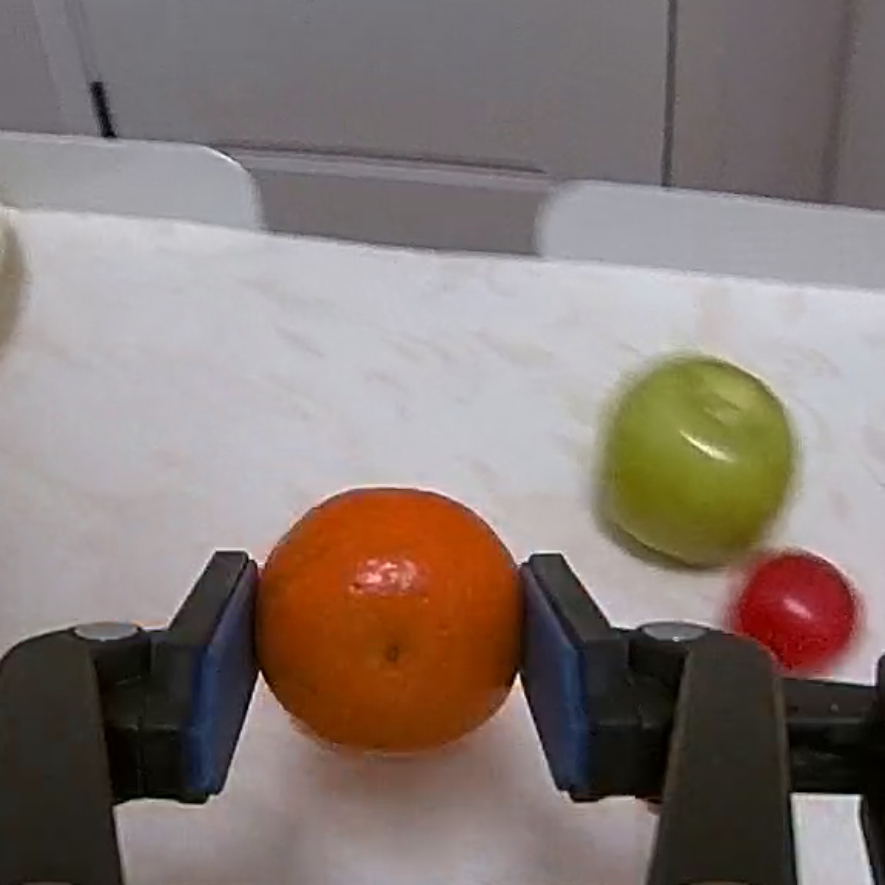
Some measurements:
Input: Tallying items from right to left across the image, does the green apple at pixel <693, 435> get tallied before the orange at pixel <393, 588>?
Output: Yes.
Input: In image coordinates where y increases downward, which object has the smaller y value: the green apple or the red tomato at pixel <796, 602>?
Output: The green apple.
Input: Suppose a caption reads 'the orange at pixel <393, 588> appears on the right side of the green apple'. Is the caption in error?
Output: Yes.
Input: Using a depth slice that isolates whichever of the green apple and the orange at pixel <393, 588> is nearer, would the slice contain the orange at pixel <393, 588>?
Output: Yes.
